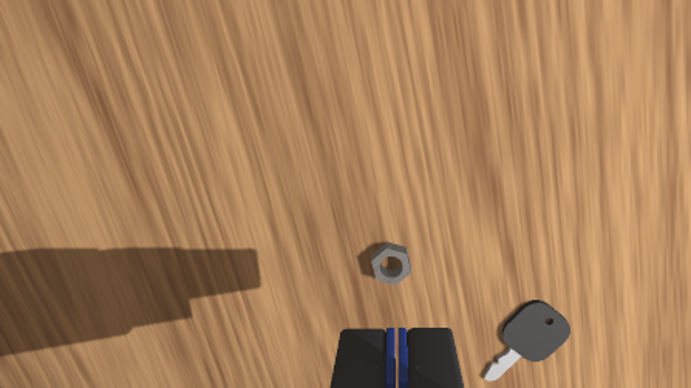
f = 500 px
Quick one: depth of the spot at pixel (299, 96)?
about 0.21 metres
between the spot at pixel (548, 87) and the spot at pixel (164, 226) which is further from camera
the spot at pixel (164, 226)
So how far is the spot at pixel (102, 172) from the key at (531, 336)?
about 0.21 metres
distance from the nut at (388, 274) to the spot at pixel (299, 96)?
about 0.09 metres
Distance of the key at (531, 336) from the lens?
about 0.22 metres
